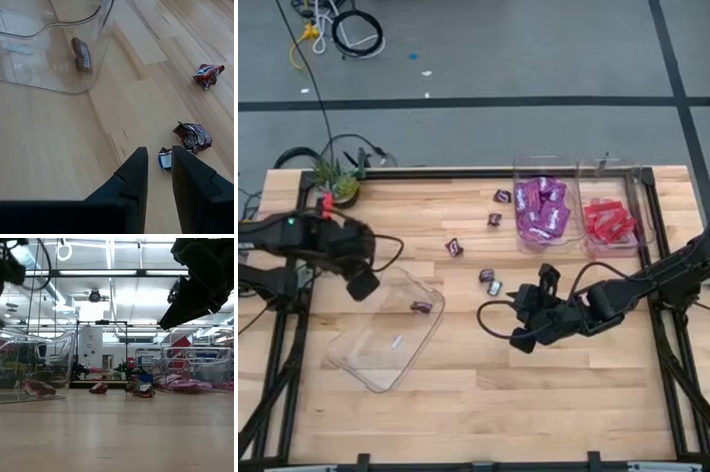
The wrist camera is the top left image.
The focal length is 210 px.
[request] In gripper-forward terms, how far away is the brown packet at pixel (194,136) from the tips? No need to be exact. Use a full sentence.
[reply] Measured along the approach axis, the fingertips are short of the brown packet at pixel (194,136) by 0.11 meters.
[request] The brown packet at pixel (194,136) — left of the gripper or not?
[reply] No.
